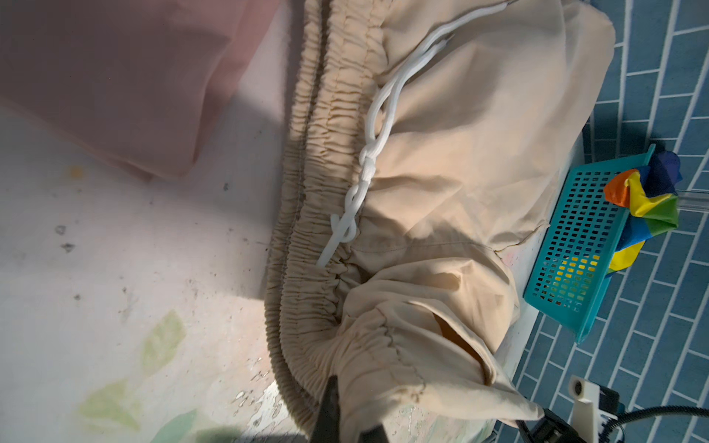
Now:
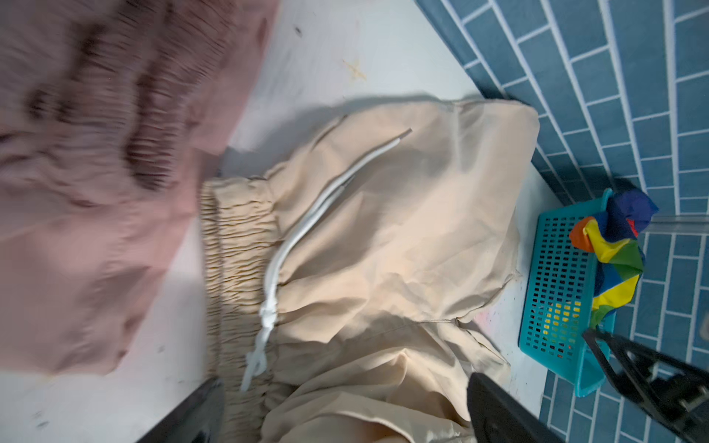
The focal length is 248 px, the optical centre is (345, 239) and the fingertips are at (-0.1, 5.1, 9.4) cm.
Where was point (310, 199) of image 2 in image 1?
[421, 34]
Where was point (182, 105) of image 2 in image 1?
out of view
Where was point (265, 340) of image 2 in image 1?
[360, 199]
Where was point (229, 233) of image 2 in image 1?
[340, 30]
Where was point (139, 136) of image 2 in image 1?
out of view
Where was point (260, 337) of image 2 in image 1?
[352, 194]
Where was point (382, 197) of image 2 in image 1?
[500, 52]
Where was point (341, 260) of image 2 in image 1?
[451, 123]
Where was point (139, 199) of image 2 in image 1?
out of view
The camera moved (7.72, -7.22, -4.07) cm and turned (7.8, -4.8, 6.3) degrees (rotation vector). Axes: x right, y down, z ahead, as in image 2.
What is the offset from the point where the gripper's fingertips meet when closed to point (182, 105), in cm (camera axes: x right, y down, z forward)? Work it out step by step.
Same point in image 1: out of view, so can't triangulate
Estimated depth ≈ 14.9 cm
Right of the camera ≈ -9.8 cm
Down from the camera ≈ -7.6 cm
Offset = (right, down, depth) − fingertips = (-9.8, -7.6, 14.9) − (-0.1, 5.1, 9.4) = (-9.7, -12.7, 5.5) cm
If I closed now, would that point be between the fingertips? no
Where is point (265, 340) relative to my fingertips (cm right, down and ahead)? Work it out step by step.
Same point in image 1: (360, 199)
Lens distortion: small
Without the rotation = (360, 199) rotated by (-7.8, 4.8, -6.3) degrees = (378, 230)
Disparity in x = 378 − 265 = 113 px
Pixels from centre = 378 − 345 = 33 px
Depth = (focal length × move right − pixels from centre × move ahead) / disparity = (248 × 7.72 − 33 × (-4.07)) / 113 = (1914.56 − (-134.31)) / 113 = 2048.87 / 113 = 18.1 cm
Right of the camera ≈ -5.8 cm
Down from the camera ≈ 6.8 cm
Offset = (right, down, depth) − fingertips = (-5.8, 6.8, 18.1) − (-0.1, 5.1, 9.4) = (-5.7, 1.7, 8.7) cm
If I closed now, would that point be between the fingertips? no
